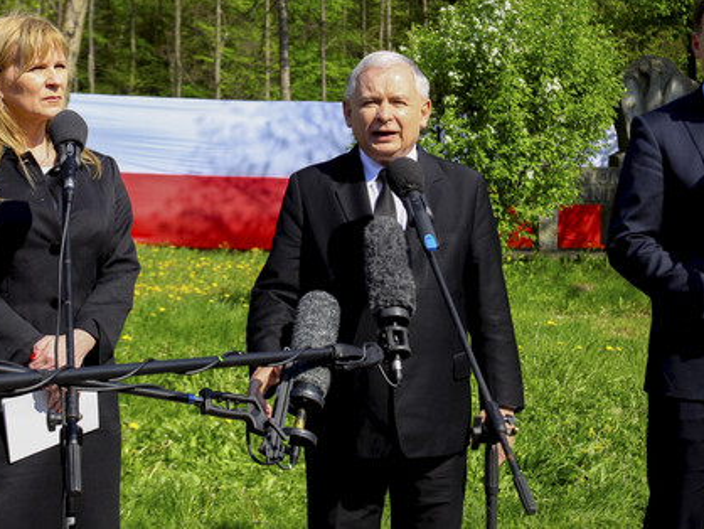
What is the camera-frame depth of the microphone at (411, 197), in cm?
234.8
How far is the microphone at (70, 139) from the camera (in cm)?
240.6
